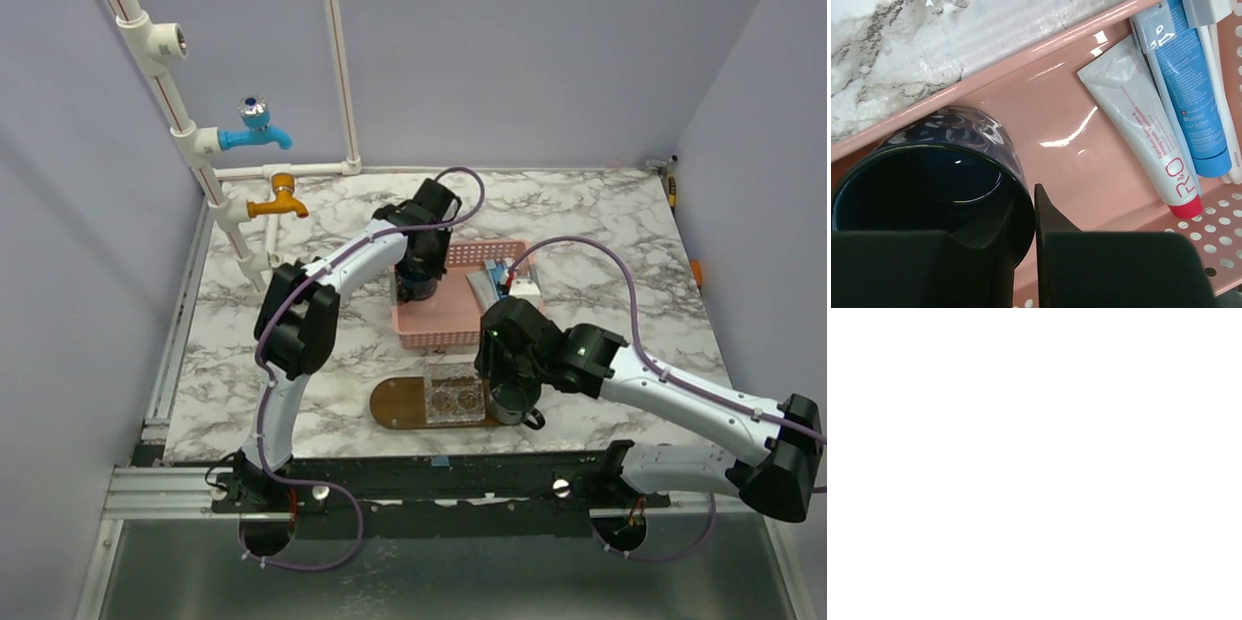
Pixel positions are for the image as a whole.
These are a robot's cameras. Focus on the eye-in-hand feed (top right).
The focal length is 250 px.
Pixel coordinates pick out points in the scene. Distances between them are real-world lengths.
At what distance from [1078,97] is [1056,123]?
1.01 inches

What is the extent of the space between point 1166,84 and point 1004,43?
0.122 metres

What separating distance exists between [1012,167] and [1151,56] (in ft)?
0.418

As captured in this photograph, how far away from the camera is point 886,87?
0.167 m

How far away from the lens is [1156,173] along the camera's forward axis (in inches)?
8.01

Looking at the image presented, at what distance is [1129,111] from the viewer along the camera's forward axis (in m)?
0.187

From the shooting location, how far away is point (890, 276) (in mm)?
31

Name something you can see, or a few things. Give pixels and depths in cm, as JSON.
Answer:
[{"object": "pink basket", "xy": [1043, 96], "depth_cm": 18.7}, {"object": "toothbrushes", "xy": [1223, 96], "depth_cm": 19.9}, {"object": "toothpaste", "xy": [1139, 134], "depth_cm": 19.0}, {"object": "dark blue cup", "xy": [960, 142], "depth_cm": 10.8}]

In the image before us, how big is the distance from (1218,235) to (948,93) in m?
0.242

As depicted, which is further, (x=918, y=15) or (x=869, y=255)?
(x=918, y=15)

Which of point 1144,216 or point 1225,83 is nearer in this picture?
point 1225,83

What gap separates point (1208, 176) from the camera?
0.219 metres

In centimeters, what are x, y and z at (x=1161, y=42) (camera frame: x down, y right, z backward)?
(-7.4, 7.9, -16.0)

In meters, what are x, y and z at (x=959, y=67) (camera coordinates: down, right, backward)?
(-0.061, -0.054, -0.171)

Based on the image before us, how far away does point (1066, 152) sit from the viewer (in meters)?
0.208

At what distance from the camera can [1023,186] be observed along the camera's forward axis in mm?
117

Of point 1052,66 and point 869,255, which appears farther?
point 1052,66

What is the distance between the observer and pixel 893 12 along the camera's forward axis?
0.503 ft
